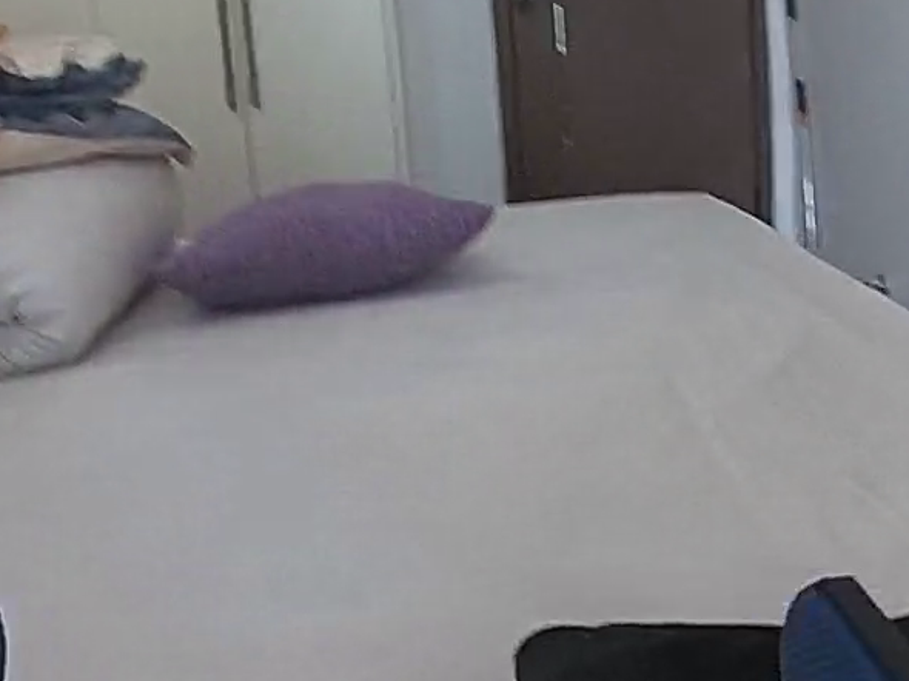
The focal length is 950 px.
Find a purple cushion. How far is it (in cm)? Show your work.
Location: (315, 244)
Edges: (164, 261), (487, 222)
Apparent size = √((487 - 164)² + (261 - 222)²) = 325 px
Actual size ≈ 41.6 cm
Depth = focal length · actual size / apparent size = 950 · 41.6 / 325 = 121.6 cm
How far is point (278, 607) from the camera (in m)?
0.563
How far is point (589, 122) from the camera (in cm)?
325.7
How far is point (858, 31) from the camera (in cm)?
257.6
